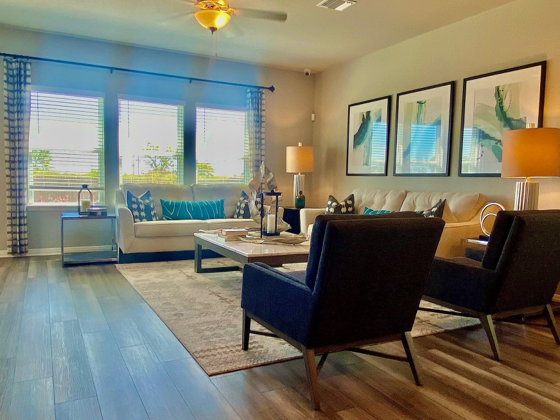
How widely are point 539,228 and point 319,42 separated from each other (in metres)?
3.74

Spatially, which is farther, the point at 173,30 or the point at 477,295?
the point at 173,30

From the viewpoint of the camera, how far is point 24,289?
3703 mm

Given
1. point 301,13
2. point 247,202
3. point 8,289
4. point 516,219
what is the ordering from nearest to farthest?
1. point 516,219
2. point 8,289
3. point 301,13
4. point 247,202

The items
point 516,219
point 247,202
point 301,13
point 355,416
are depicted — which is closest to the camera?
point 355,416

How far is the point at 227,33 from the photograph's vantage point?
16.7 ft

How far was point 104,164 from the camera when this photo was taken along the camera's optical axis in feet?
18.4

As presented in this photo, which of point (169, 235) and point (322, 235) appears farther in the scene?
point (169, 235)

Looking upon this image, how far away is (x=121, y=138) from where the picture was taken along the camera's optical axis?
5.72 metres

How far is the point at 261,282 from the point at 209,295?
150 cm

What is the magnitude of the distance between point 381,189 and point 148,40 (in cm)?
347

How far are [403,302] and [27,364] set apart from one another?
1.96 m

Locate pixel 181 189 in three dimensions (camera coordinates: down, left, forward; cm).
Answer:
(-27, 132, 582)

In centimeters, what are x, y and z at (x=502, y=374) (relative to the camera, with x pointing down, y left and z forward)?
(87, -117, 234)

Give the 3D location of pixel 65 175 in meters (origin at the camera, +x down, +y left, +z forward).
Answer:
(-0.43, 2.69, 5.41)

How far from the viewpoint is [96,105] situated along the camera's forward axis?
219 inches

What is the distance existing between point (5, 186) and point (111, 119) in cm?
150

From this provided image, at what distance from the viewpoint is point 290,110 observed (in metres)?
6.90

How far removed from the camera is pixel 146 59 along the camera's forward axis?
579 cm

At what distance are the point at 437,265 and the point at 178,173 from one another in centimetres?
416

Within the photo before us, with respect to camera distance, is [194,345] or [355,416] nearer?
[355,416]

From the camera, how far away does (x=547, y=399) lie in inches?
82.2

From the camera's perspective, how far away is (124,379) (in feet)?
6.90
